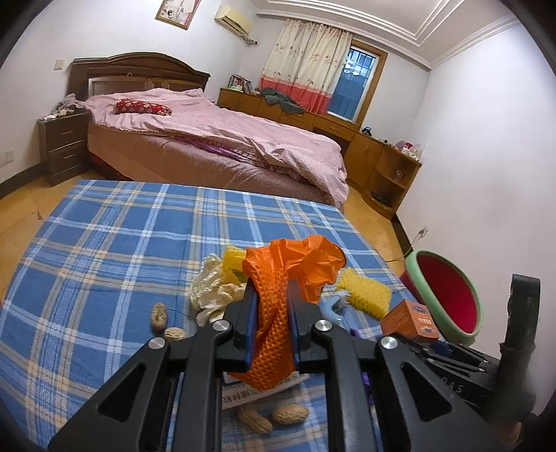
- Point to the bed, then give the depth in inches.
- <215, 142>, 36.2 inches
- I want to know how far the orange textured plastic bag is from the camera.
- Maybe 4.2 inches.
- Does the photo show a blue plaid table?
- Yes.
